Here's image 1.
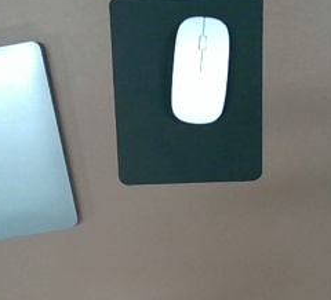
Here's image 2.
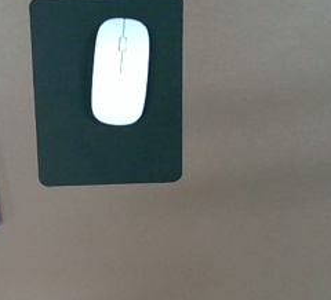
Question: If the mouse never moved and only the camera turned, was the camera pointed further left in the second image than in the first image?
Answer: no

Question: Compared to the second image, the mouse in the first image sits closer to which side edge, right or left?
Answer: right

